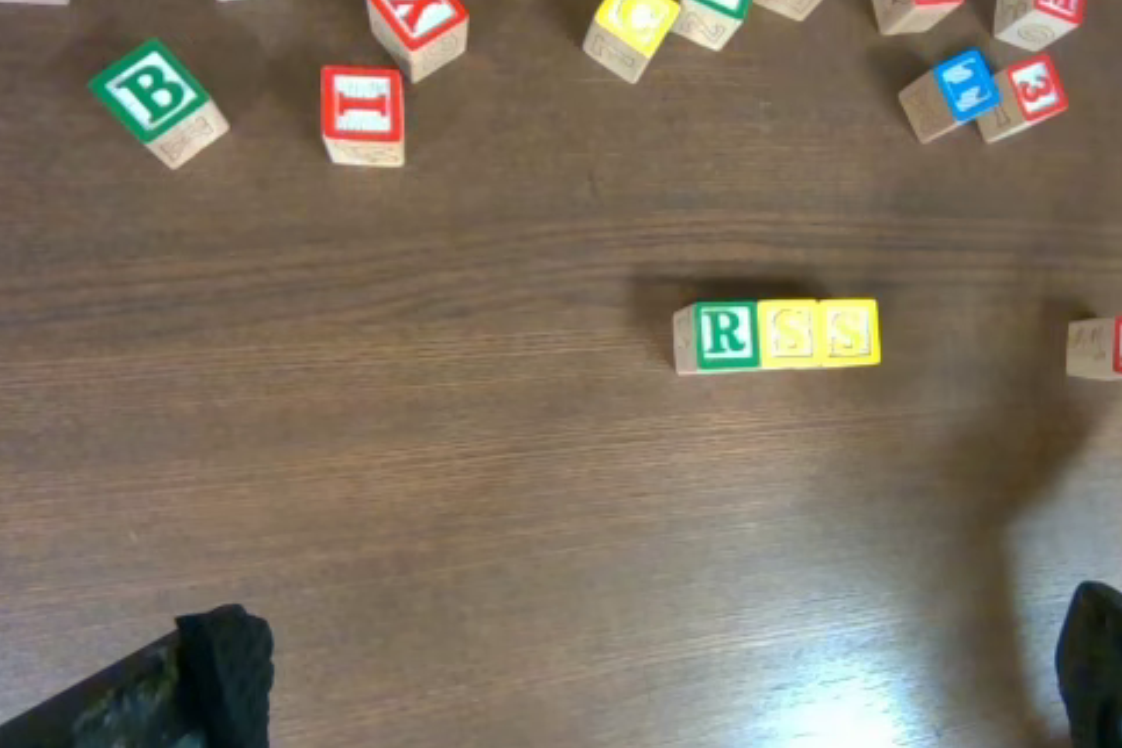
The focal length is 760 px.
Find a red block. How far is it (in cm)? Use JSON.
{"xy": [363, 112], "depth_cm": 30.1}
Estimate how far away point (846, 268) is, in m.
0.387
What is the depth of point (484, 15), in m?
0.347
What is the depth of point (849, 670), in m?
0.377
